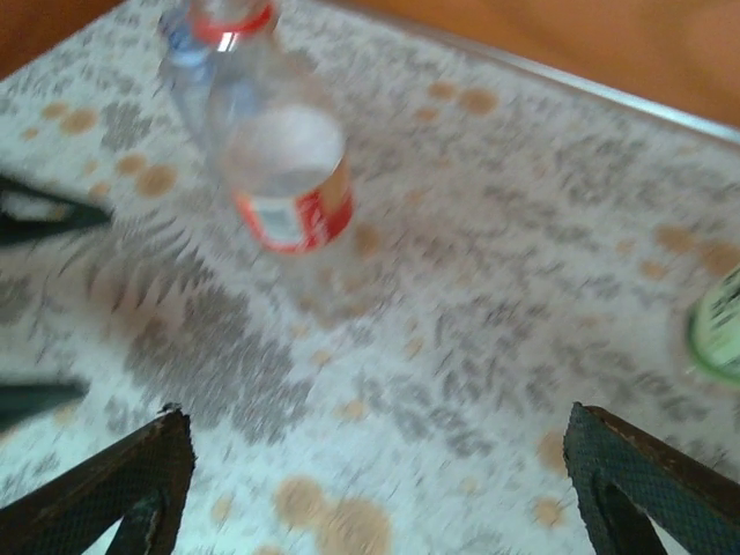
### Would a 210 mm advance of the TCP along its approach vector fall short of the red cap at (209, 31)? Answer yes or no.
No

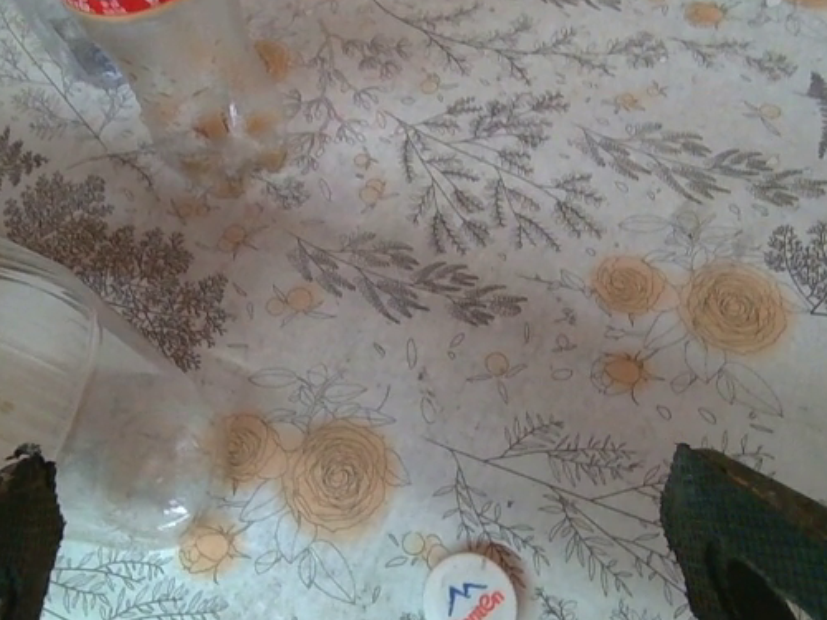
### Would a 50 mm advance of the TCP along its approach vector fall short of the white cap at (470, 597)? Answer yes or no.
Yes

